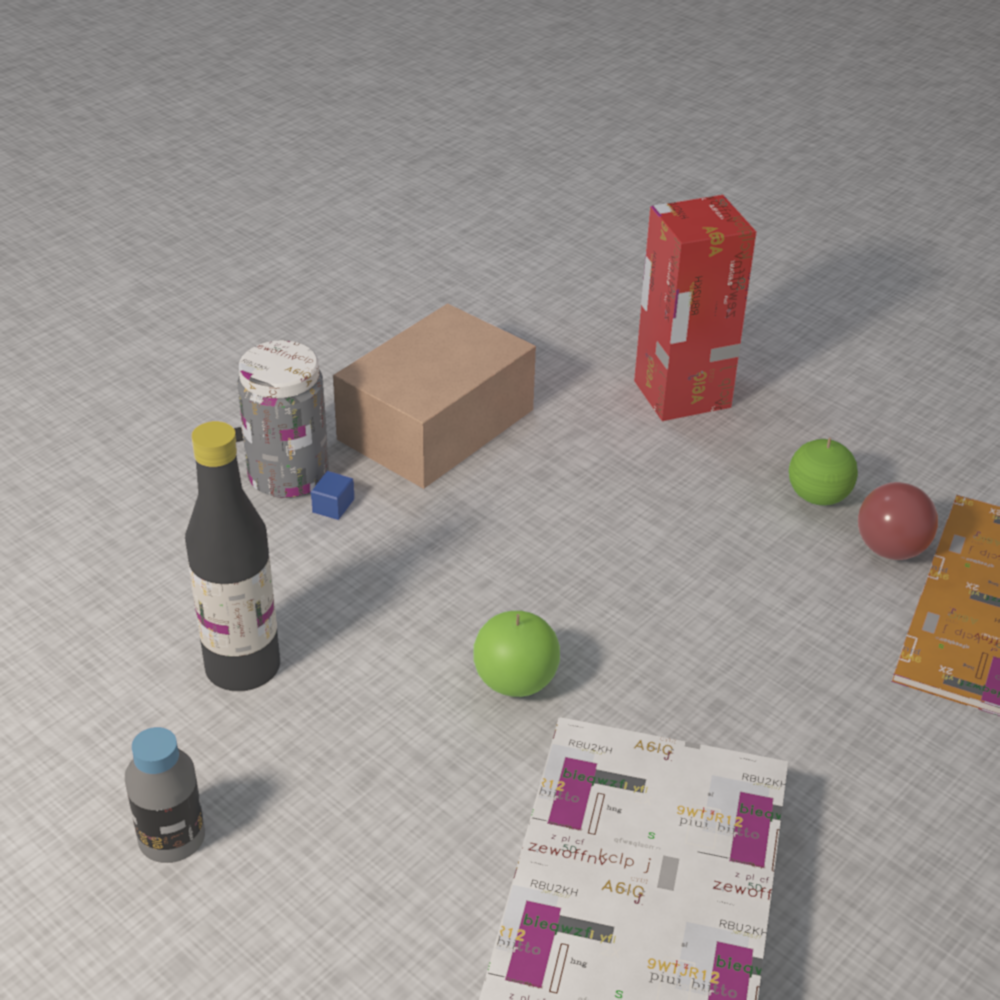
Query: Distance of the block at (332, 495) from camera < 300 centimetres? Answer yes or no.
Result: Yes.
Query: Does the gap between the lens and the jar at (283, 418) exceed 200 centimetres? Answer yes or no.
Result: No.
Query: please estimate depth for point (649, 965)
No need to be exact. Say it as you would aloud.
Result: Ninety-nine centimetres.
Query: When you look at this picture and think about how far things are from the camera, which would you say is nearer, point (482, 397) or the bottle at (164, 797)?
Result: The bottle at (164, 797).
